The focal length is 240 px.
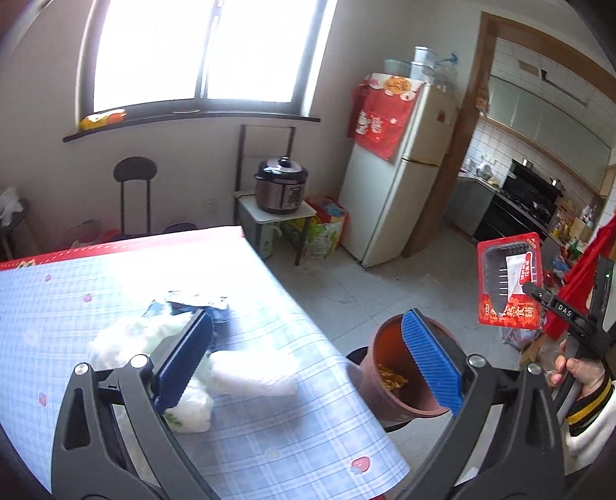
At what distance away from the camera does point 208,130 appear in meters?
1.103

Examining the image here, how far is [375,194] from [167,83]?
1469mm

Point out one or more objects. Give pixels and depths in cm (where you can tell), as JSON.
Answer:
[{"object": "black chair", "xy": [135, 170], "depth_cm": 83.6}, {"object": "blue-silver wrapper", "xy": [189, 306], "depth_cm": 32.9}, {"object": "bin", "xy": [389, 385]}, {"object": "rice cooker", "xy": [281, 185], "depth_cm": 116.1}, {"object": "fridge", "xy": [397, 177], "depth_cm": 133.0}, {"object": "checked tablecloth", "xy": [270, 442], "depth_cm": 23.0}]

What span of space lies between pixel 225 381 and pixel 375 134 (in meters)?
1.524

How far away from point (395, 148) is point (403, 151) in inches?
2.23

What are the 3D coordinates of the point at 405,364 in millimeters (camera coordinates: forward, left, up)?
(551, -263, -320)

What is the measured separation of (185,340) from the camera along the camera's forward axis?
8.3 centimetres

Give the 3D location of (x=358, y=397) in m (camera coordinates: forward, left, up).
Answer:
(0.274, -0.069, -0.208)

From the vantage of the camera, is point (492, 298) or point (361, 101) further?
point (361, 101)

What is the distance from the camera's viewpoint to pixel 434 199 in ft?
5.460

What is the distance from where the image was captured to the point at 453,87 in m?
1.083

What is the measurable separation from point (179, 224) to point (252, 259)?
106.4 cm

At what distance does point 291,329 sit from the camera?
1.203 ft

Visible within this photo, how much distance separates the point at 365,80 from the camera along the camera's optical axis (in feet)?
4.257

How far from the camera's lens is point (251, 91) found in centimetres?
123.4

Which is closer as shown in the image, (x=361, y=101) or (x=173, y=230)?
(x=173, y=230)

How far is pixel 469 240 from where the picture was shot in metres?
2.647

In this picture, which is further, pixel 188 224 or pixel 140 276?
pixel 188 224
